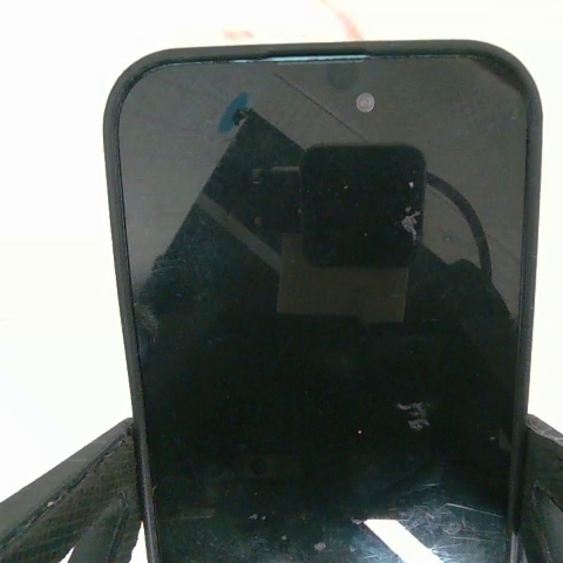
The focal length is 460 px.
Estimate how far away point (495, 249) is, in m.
0.078
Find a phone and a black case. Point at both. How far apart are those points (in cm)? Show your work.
Phone: at (325, 204), depth: about 7.8 cm
Black case: at (476, 49), depth: about 7.4 cm
Gap across the image: about 3.5 cm
Depth gap = 7.8 - 7.4 = 0.4 cm
Distance = sqrt(gap across the image^2 + depth gap^2) = sqrt(3.5^2 + 0.4^2) = 3.5 cm
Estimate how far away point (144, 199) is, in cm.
8.1
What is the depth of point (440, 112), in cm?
7.5
